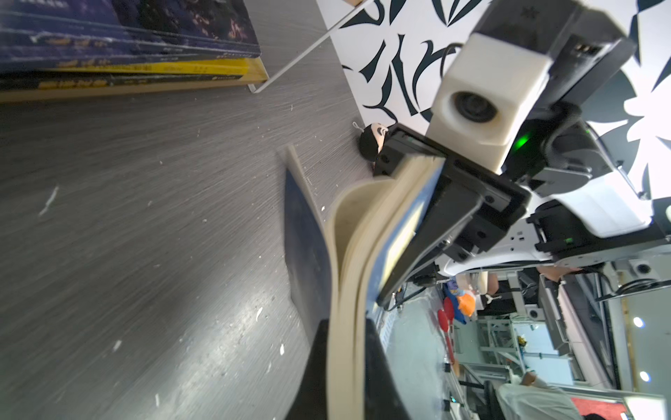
<question>In the end effector's frame, what is the left/right and up/down move toward the yellow book at pixel x=224, y=66?</question>
<answer>13.1 cm to the left / 9.7 cm up.</answer>
<question>What's the depth to the yellow book at pixel x=224, y=66?</question>
<answer>26.3 cm.</answer>
